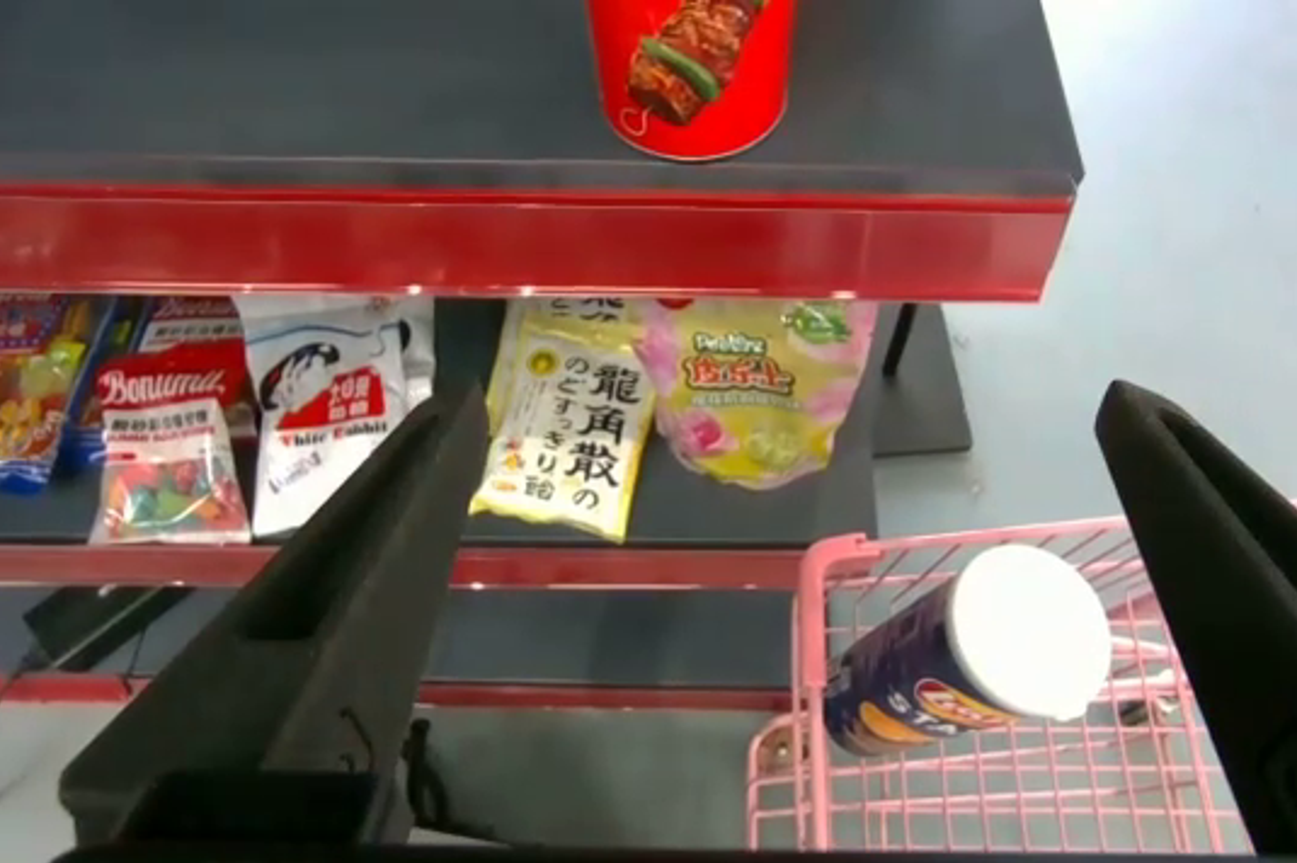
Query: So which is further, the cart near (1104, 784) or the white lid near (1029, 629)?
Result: The cart.
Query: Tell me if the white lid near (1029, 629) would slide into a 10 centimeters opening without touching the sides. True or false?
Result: True.
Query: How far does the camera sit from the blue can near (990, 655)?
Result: 0.308 meters.
